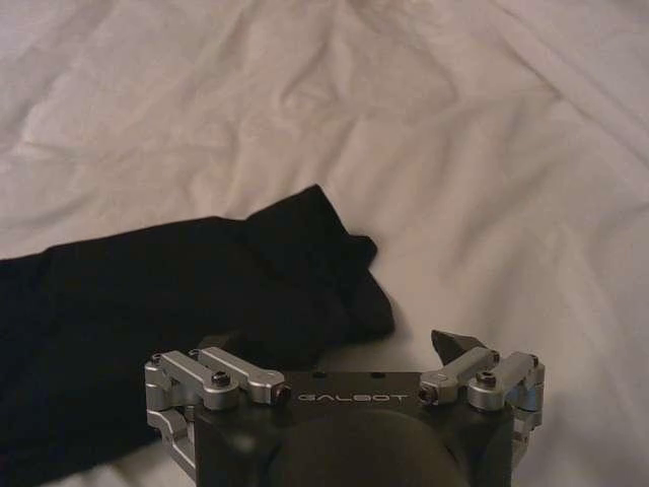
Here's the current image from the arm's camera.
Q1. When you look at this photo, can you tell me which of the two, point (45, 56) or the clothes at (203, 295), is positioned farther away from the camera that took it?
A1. Point (45, 56).

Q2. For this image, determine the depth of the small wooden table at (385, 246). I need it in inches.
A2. Not found.

